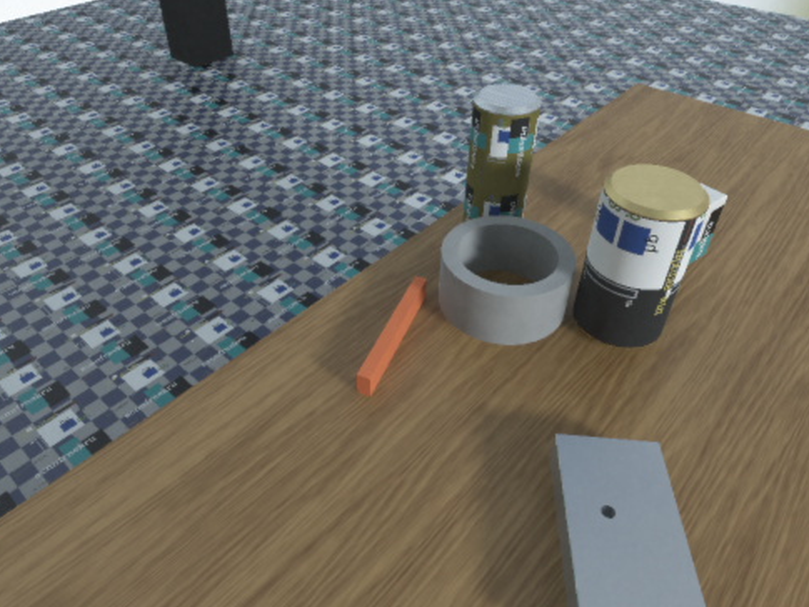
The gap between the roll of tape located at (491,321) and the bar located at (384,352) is 0.01 metres.
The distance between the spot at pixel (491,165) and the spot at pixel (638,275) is 0.15 metres.
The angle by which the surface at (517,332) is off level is 90°.
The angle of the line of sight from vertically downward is 48°.
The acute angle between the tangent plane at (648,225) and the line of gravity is 1°.
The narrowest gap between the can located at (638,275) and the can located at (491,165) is 0.08 metres.
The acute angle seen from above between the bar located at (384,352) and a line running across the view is 69°.
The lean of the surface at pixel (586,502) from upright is 90°.
